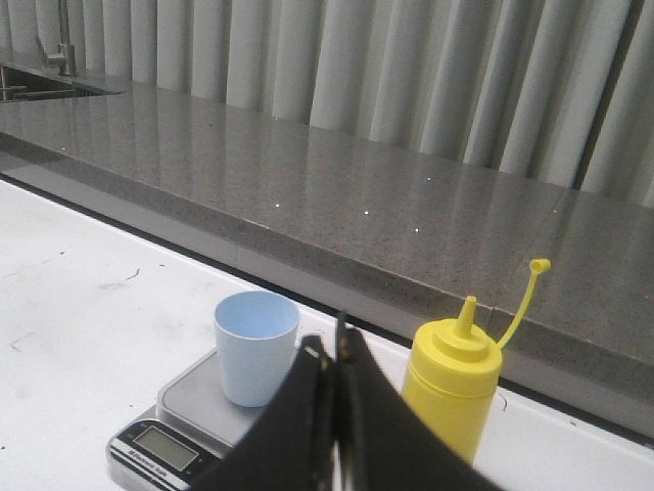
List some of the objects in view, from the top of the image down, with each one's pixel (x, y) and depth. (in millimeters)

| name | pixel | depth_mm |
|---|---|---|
| light blue cup | [255, 331] | 466 |
| yellow squeeze bottle | [451, 380] | 335 |
| gray digital kitchen scale | [191, 426] | 429 |

